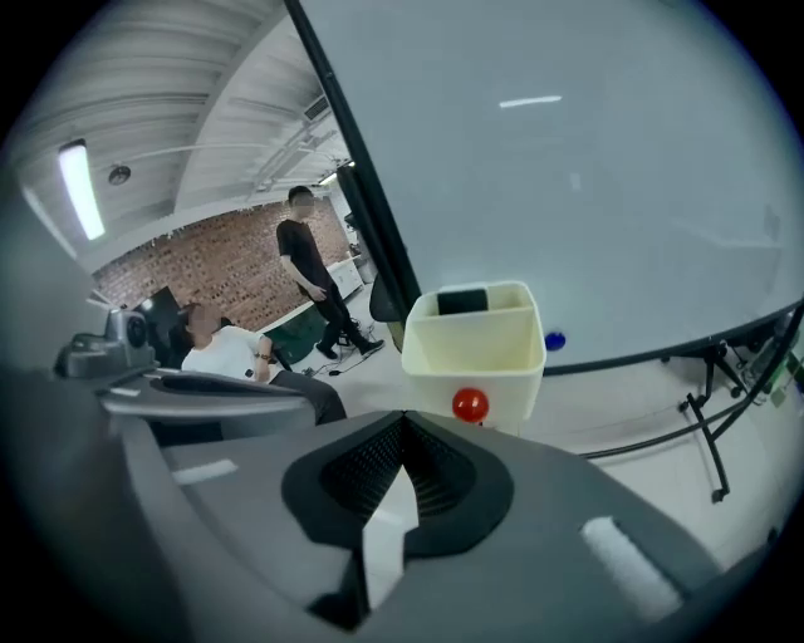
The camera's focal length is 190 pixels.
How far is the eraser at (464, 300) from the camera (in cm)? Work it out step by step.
Actual size ≈ 5.0 cm
Edges: (439, 303), (486, 299)
Size in the image = √((486 - 439)² + (303 - 299)²) = 47 px
Distance from the camera = focal length · actual size / size in the image = 190 · 5.0 / 47 = 20.2 cm
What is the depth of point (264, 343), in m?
1.005
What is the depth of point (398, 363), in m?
1.610
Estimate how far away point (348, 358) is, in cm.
193.8
